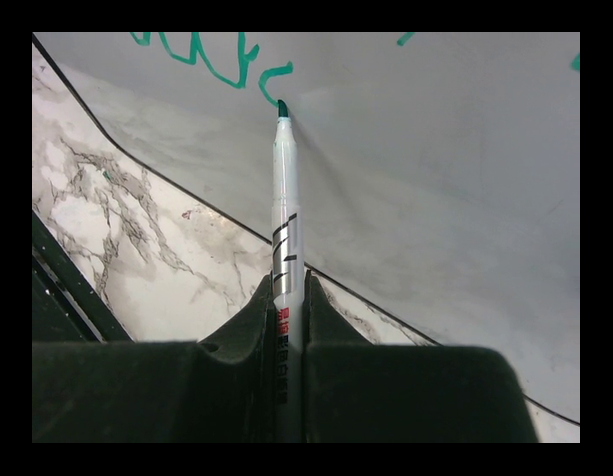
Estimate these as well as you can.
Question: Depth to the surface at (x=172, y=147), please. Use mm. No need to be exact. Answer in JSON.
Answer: {"answer_mm": 271}

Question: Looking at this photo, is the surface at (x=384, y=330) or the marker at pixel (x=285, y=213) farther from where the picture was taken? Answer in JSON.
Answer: {"answer": "surface at (x=384, y=330)"}

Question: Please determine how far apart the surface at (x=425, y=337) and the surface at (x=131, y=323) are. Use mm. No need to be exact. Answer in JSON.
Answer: {"answer_mm": 247}

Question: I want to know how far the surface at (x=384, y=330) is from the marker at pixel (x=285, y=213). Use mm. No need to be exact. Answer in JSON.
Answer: {"answer_mm": 192}

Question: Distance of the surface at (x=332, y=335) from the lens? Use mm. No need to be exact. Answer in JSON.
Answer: {"answer_mm": 83}

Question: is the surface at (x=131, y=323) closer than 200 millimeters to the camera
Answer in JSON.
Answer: {"answer": false}

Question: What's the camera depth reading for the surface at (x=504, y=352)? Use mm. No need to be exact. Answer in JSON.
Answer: {"answer_mm": 257}

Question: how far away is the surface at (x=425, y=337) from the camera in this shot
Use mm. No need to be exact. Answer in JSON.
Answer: {"answer_mm": 264}

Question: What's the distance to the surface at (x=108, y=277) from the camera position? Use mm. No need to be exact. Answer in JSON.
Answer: {"answer_mm": 286}

